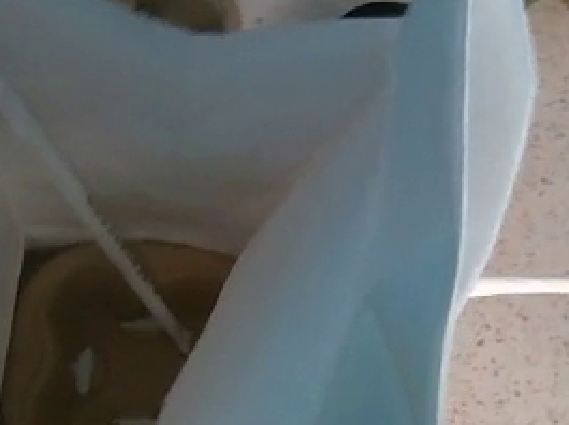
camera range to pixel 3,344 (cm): 35.5
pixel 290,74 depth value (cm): 19.7
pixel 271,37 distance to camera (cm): 18.9
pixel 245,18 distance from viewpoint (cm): 48.1
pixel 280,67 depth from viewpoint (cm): 19.5
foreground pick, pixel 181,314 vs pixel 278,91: pixel 278,91
